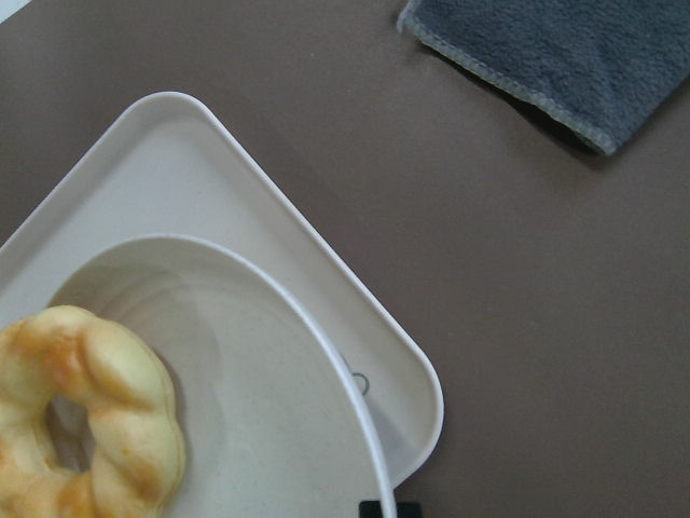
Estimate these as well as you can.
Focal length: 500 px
Question: What depth would a depth sensor at the camera report for the spot at <268, 19>?
Answer: 255 millimetres

Question: What depth would a depth sensor at the camera report for the spot at <109, 119>?
Answer: 275 millimetres

Question: What depth would a depth sensor at the camera report for the spot at <74, 27>?
Answer: 286 millimetres

Question: What depth would a depth sensor at the camera report for the spot at <416, 103>?
Answer: 232 millimetres

Question: What depth would a depth sensor at the camera report for the spot at <171, 241>?
Answer: 193 millimetres

